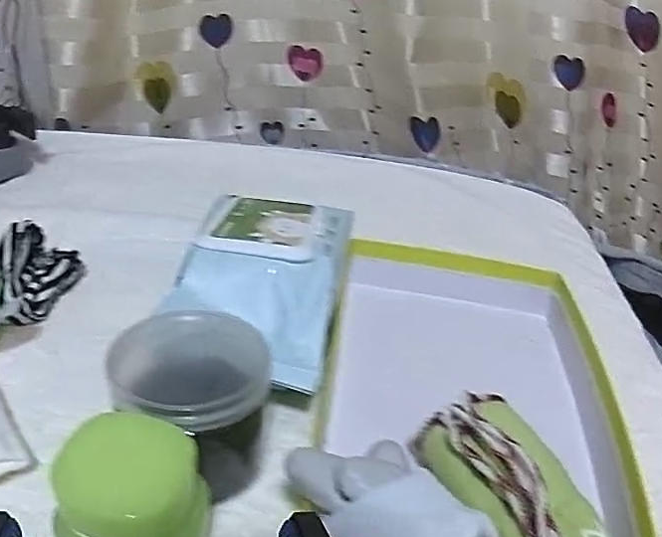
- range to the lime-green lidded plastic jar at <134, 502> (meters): 0.176
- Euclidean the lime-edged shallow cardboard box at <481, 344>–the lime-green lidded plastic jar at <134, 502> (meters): 0.254
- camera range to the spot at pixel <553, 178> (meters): 0.827
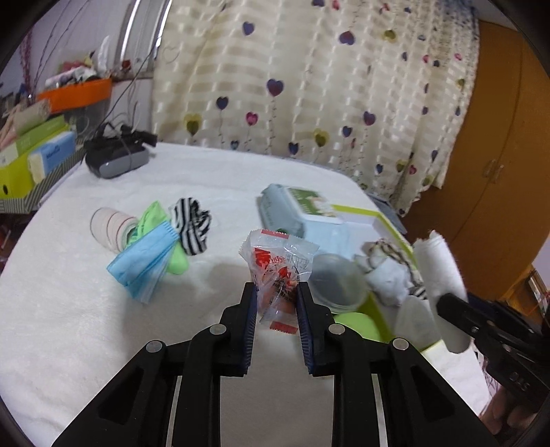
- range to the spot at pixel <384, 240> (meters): 0.307
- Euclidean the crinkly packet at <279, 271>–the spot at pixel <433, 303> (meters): 0.119
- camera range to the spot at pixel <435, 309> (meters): 0.117
